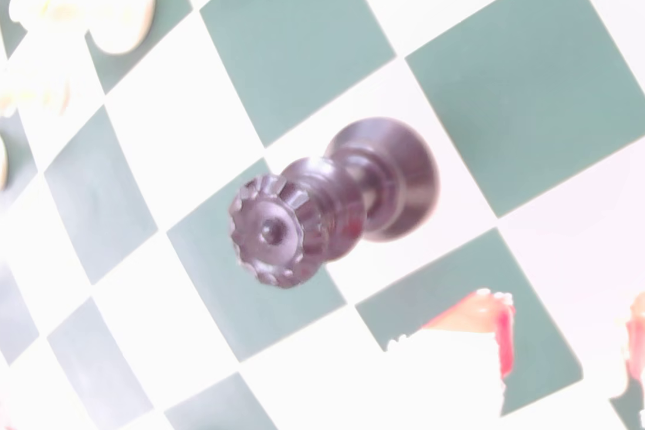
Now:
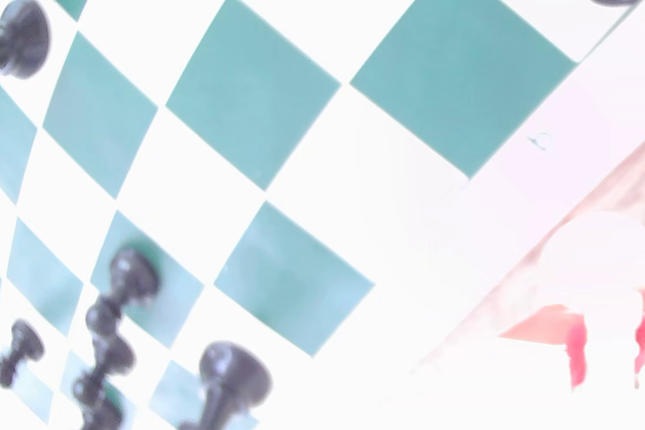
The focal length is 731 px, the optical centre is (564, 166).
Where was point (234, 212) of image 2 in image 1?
out of view
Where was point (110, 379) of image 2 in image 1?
out of view
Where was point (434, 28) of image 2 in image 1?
out of view
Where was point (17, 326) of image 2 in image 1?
out of view
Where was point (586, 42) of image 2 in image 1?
out of view
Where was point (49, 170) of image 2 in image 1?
[339, 359]
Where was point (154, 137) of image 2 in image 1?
[561, 404]
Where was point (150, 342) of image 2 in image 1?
out of view
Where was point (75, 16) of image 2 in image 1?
[498, 211]
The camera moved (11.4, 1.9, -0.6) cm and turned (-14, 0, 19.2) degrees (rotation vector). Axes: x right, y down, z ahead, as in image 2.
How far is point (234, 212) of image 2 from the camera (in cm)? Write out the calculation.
In image 1: out of view, so can't triangulate
Depth by eye ≈ 16.6 cm
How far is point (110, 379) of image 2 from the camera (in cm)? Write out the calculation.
In image 1: out of view, so can't triangulate
Depth by eye ≈ 19.2 cm
